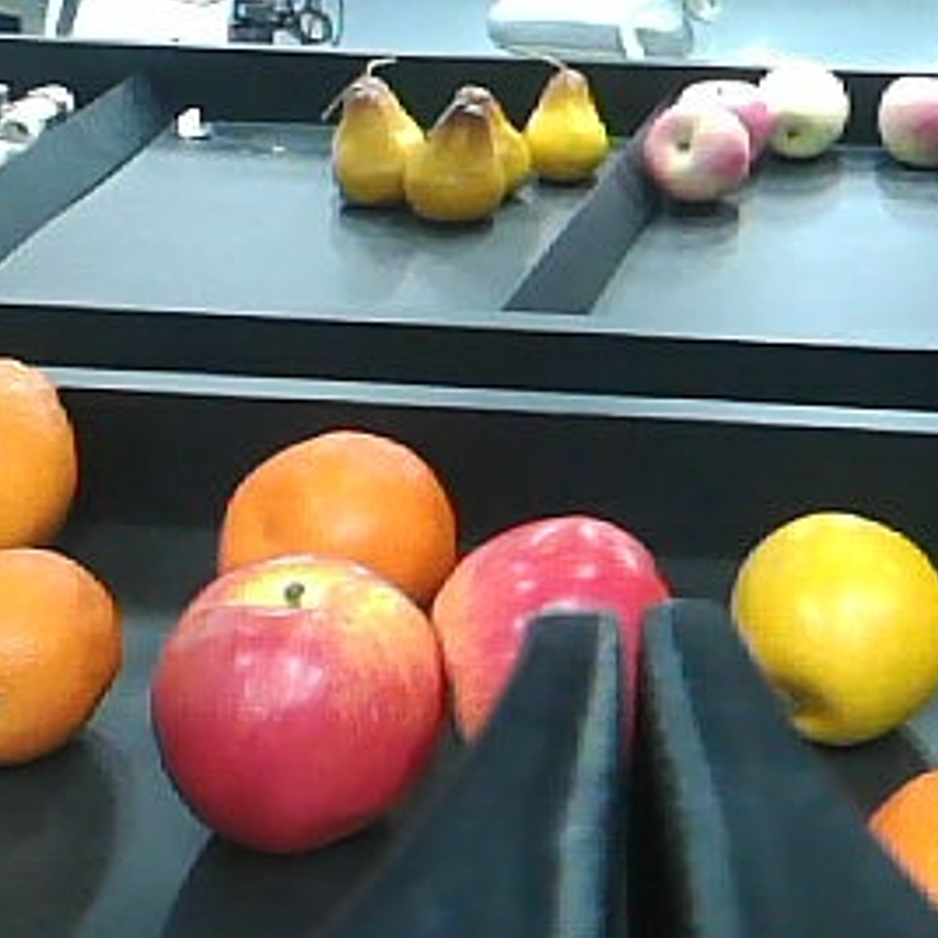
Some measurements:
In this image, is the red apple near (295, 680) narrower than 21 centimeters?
Yes
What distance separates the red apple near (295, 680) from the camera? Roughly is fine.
55 centimeters
